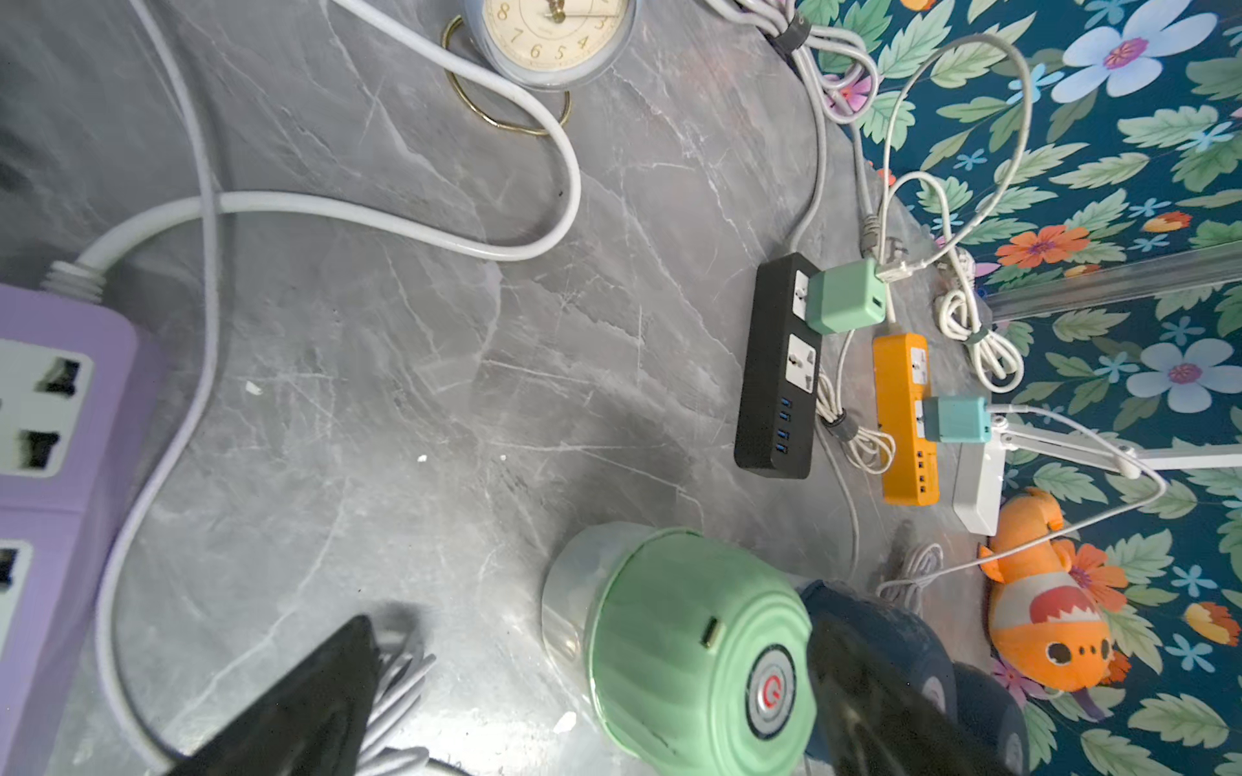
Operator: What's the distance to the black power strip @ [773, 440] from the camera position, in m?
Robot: 0.299 m from the camera.
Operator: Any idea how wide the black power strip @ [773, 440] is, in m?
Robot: 0.054 m wide.
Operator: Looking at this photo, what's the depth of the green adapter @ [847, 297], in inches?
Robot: That's 12.1 in.
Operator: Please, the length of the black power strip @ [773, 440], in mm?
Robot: Best guess, 159 mm.
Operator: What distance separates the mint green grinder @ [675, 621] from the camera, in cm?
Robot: That's 15.4 cm.
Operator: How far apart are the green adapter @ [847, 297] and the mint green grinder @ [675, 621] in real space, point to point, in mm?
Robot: Close to 254 mm.
